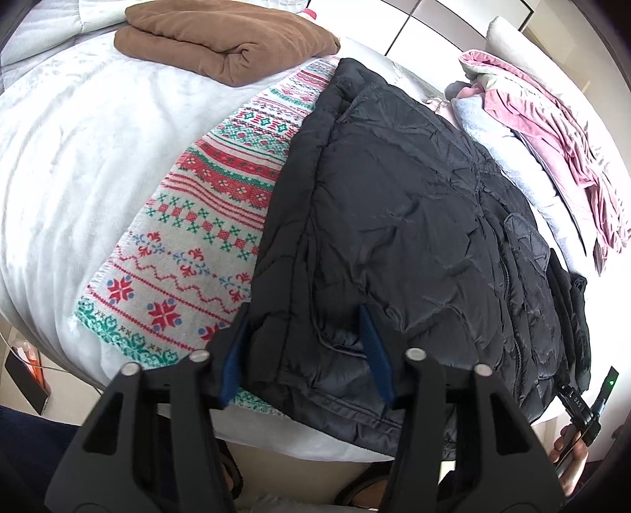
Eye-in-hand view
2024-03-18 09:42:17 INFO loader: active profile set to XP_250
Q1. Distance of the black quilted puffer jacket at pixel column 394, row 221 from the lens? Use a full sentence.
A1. Measured from the camera, the black quilted puffer jacket at pixel column 394, row 221 is 176mm away.

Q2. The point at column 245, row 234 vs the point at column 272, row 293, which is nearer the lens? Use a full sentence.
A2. Of the point at column 245, row 234 and the point at column 272, row 293, the one in front from the camera's view is the point at column 272, row 293.

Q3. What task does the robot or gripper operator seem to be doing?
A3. Handling or folding clothes

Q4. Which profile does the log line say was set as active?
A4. XP_250

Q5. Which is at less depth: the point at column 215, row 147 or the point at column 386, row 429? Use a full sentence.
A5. The point at column 215, row 147 and the point at column 386, row 429 differ in depth, and the closer of them is the point at column 386, row 429.

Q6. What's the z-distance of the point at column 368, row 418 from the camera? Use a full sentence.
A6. The point at column 368, row 418 sits 100mm from the camera.

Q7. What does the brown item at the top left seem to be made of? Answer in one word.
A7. Fabric

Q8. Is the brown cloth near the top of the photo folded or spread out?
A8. Folded

